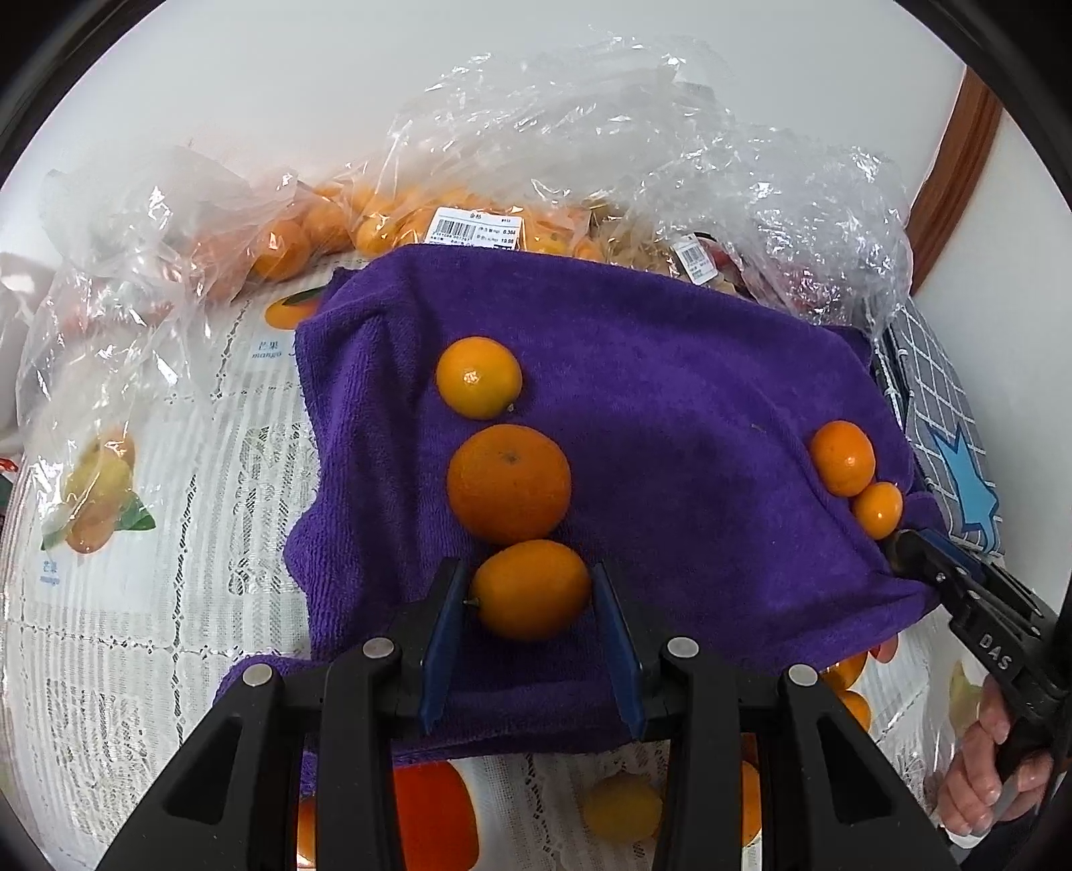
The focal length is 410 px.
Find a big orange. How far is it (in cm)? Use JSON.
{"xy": [508, 476], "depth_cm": 12.6}
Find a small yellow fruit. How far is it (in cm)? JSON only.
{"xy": [623, 805], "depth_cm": 8.9}
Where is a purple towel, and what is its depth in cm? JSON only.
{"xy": [683, 400], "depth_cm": 20.6}
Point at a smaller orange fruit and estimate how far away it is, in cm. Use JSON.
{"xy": [843, 455], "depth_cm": 17.0}
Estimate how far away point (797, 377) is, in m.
0.245
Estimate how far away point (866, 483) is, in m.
0.170
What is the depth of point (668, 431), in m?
0.191
